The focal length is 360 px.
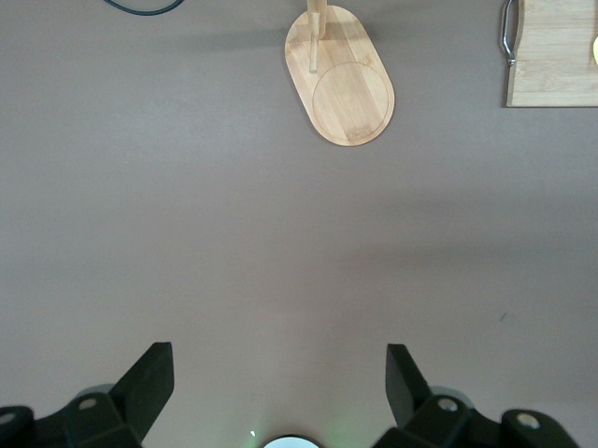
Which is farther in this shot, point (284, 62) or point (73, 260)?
point (73, 260)

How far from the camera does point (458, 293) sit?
637 mm

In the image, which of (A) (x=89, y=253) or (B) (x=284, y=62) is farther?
(A) (x=89, y=253)

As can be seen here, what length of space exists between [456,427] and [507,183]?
60.1 cm

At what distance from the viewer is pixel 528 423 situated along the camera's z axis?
3.68 inches

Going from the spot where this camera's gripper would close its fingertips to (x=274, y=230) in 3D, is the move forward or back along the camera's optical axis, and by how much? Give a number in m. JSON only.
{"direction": "forward", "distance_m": 0.463}

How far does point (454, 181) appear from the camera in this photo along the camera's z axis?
601mm

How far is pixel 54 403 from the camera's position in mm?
710

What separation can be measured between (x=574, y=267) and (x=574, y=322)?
0.338 ft

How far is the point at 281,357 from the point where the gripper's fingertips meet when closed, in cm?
54.0

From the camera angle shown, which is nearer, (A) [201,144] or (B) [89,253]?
(A) [201,144]

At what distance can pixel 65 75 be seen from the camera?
1.935 feet

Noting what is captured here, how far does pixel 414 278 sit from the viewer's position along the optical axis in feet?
2.083

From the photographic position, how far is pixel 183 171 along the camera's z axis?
0.613 metres

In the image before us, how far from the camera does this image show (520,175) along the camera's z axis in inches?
23.44

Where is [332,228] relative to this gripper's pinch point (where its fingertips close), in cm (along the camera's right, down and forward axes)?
(6.2, -6.2, 45.9)

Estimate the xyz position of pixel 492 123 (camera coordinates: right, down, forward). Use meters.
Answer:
(0.309, -0.169, 0.581)

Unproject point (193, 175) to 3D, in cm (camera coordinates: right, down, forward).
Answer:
(-18.3, -8.9, 61.4)

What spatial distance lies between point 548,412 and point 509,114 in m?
0.554

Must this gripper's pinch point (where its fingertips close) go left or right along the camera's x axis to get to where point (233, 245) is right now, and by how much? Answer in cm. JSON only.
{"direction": "left", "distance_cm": 11.0}

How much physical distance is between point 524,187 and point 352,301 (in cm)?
34.8

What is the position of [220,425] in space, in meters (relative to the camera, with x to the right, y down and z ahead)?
(-0.159, 0.388, 0.707)

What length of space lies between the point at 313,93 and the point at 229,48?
153 mm

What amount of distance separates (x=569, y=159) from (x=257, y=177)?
514mm

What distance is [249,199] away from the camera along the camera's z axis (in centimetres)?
61.8
